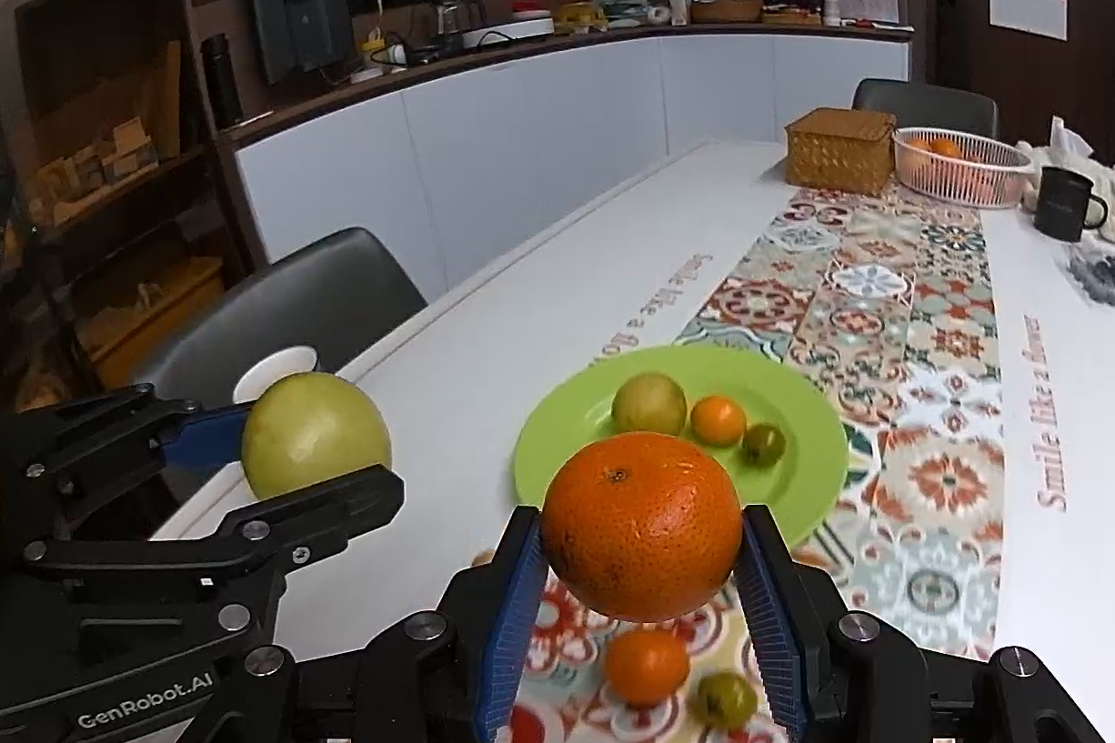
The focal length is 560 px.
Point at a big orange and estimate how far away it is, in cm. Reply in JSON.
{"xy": [639, 513], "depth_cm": 10.0}
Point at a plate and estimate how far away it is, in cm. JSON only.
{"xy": [801, 484], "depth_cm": 33.2}
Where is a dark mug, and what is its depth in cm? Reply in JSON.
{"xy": [1064, 196], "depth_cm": 61.1}
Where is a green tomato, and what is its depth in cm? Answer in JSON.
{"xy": [725, 697], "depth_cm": 21.7}
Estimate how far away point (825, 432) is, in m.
0.359
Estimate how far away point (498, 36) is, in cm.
120.4
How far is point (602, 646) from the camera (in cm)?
27.1
